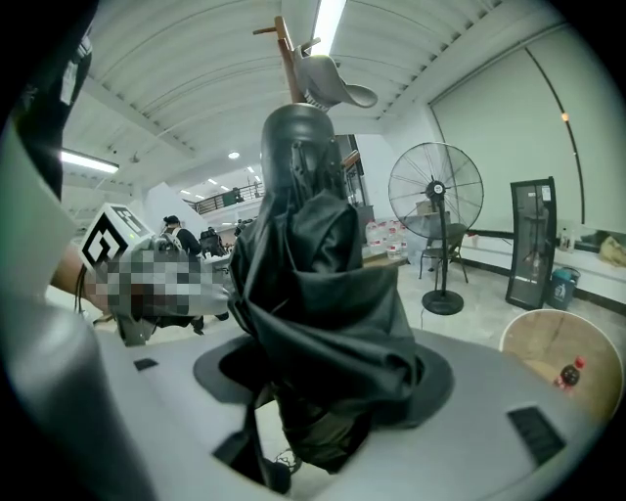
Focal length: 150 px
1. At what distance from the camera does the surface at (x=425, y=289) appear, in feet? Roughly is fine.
About 5 ft.
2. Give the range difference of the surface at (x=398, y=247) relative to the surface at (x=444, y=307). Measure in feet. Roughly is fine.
About 4 ft.
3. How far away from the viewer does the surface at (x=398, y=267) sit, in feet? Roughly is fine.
About 7 ft.
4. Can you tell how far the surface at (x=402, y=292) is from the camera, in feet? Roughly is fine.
About 5 ft.
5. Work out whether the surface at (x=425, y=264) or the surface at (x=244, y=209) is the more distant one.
The surface at (x=244, y=209).
